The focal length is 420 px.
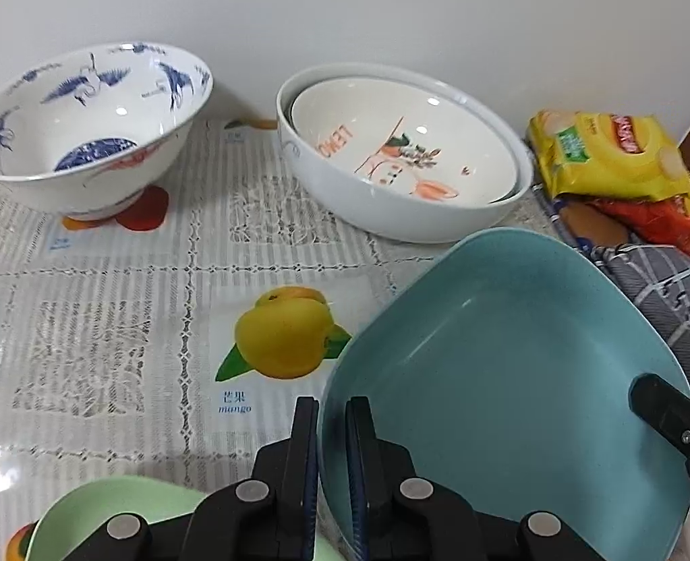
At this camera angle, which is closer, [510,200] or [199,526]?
[199,526]

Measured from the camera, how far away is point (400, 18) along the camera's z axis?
1.042 feet

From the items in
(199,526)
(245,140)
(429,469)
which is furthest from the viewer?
(245,140)

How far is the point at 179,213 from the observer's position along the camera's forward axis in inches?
10.87

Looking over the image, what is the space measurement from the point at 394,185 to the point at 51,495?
1.020 feet

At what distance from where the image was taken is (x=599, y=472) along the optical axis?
13.4 centimetres

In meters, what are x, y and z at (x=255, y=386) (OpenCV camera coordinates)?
(-0.047, 0.055, 0.210)

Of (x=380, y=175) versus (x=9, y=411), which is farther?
(x=380, y=175)

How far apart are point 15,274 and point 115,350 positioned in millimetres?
103

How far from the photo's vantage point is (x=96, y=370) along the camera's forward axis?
194mm

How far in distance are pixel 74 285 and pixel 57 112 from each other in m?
0.161

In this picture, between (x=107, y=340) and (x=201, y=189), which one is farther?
(x=201, y=189)

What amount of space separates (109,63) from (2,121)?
0.333 ft

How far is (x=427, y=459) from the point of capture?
12.8 centimetres

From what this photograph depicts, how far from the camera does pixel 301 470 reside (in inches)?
3.21

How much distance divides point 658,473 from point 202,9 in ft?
1.376

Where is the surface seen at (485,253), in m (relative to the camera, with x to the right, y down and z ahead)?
(0.054, -0.011, 0.153)

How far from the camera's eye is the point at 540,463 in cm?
13.6

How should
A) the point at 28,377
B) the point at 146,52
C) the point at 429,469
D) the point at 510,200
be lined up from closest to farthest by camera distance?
1. the point at 429,469
2. the point at 28,377
3. the point at 510,200
4. the point at 146,52

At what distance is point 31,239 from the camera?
9.22 inches

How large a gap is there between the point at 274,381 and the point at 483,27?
0.365m

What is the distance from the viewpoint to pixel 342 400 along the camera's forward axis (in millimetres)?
117

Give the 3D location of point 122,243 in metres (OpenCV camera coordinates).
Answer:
(-0.148, -0.026, 0.249)
